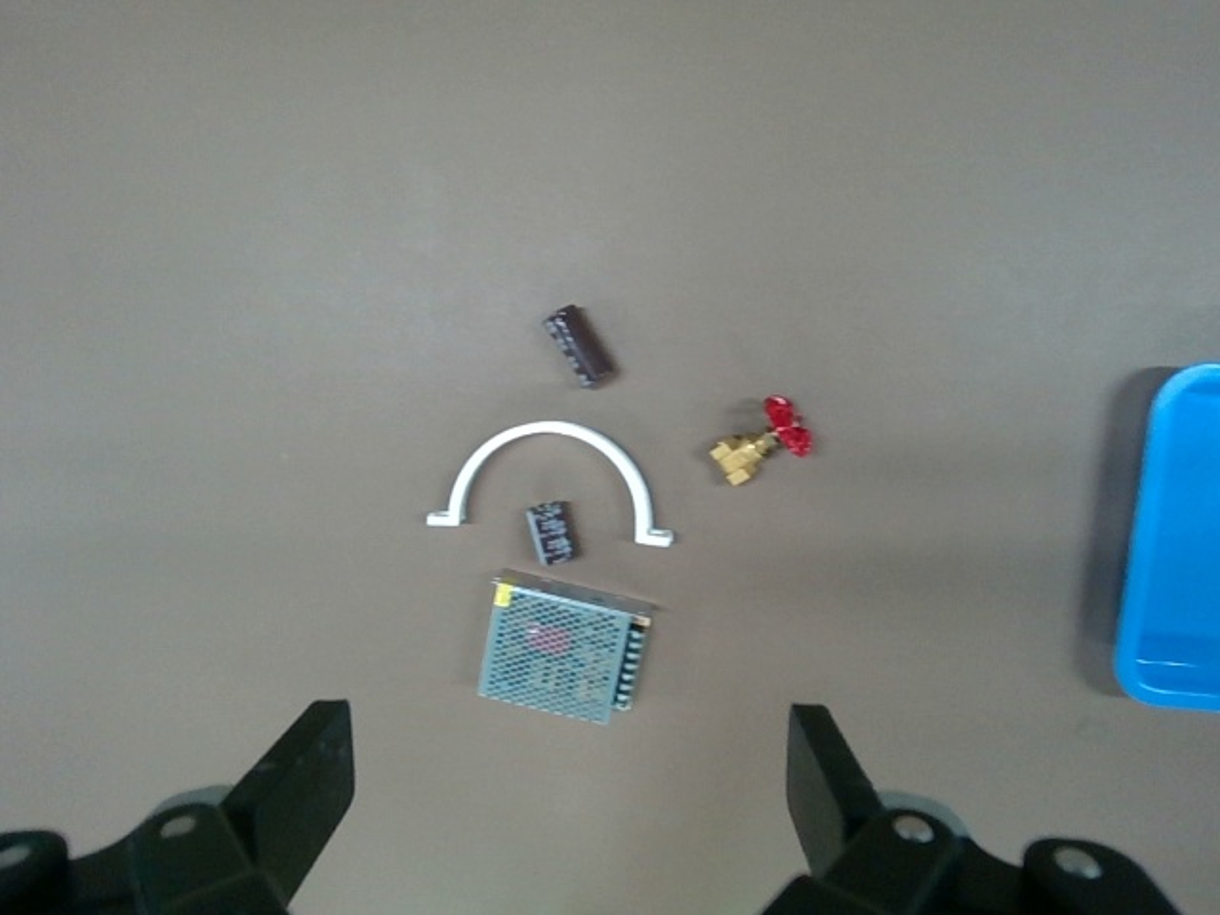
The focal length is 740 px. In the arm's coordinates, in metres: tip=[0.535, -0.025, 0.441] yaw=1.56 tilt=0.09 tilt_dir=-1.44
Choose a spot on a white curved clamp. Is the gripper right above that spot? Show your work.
White curved clamp: pixel (650, 534)
Going straight down, the gripper lands at: (651, 486)
Gap right in the picture ≈ 0.000 m
Gap up in the picture ≈ -0.036 m
Picture right, in the arm's axes = (cos(yaw), sin(yaw)) = (cos(1.56), sin(1.56)) = (0.011, 1.000)
Picture up, in the arm's axes = (-sin(yaw), cos(yaw)) = (-1.000, 0.011)
Move = gap right × picture right + gap up × picture up = 0.000 × (0.011, 1.000) + (-0.036) × (-1.000, 0.011) = (0.036, 0.000) m
Goal = tip + move = (0.535, -0.025) + (0.036, 0.000) = (0.571, -0.025) m
Distance to move = √(0.036² + 0.000²) = 0.036 m
Lined up (within 0.02 m)? 0.036 ≥ 0.02, so no
